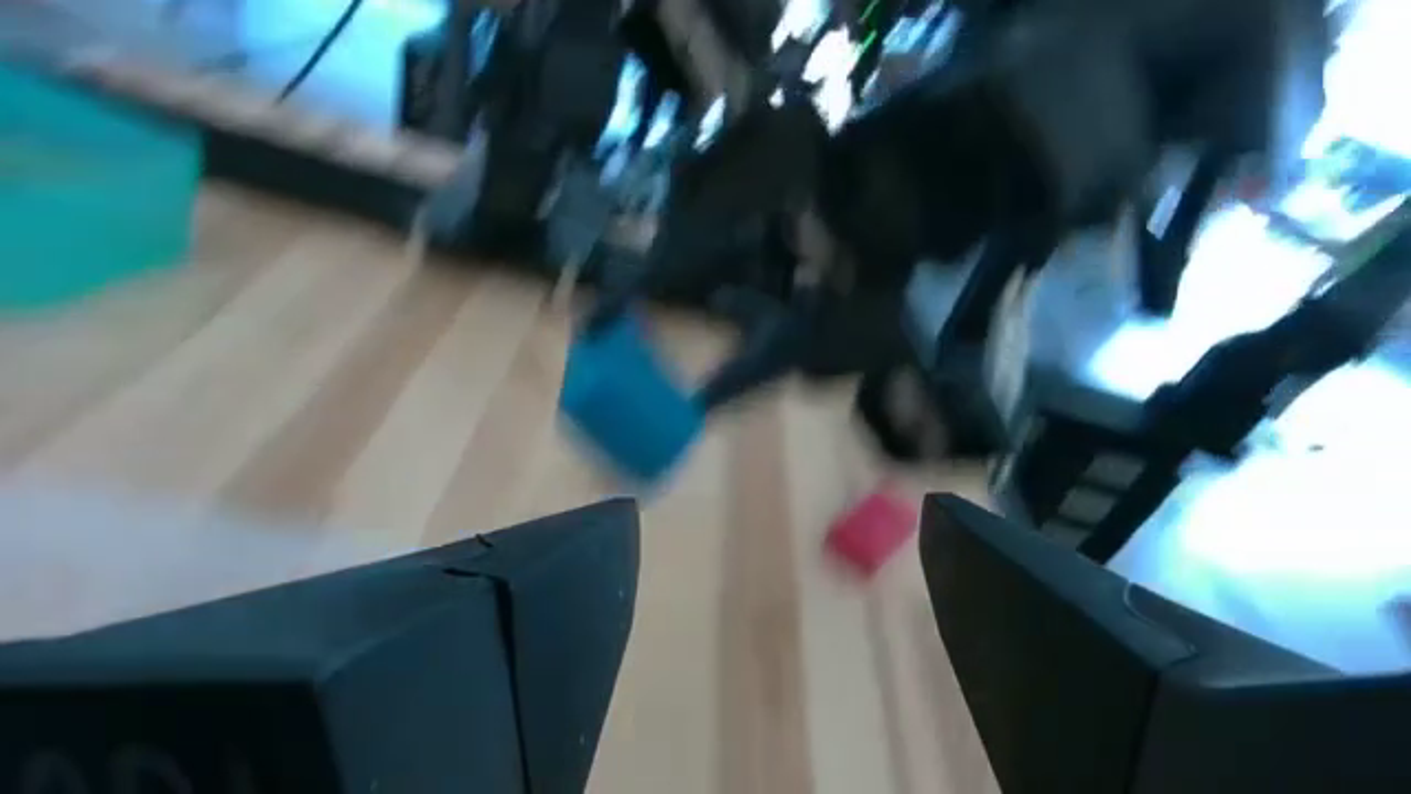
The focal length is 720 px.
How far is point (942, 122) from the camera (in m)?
0.195
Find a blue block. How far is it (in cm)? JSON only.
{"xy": [633, 398], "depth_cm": 15.9}
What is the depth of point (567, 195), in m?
0.523
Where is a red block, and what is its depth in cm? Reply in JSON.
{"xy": [869, 530], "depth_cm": 38.7}
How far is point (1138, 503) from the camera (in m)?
0.641
